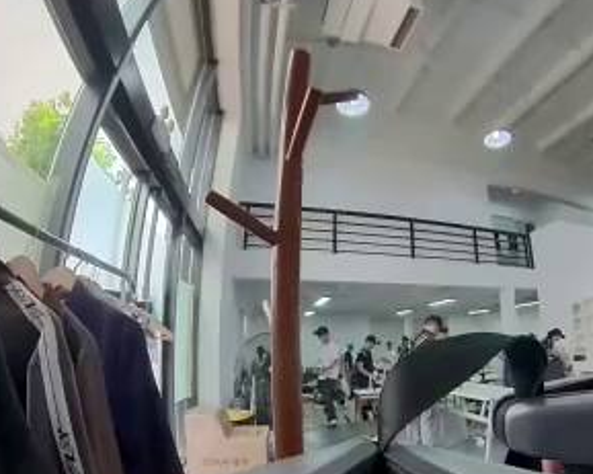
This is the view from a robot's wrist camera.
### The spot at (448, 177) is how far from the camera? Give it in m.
5.734

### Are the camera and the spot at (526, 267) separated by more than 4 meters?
Yes.

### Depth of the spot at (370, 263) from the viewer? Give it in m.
5.108

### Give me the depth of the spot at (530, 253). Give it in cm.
545.9

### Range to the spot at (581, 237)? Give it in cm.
427.3

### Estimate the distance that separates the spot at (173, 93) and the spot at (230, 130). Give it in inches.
64.4

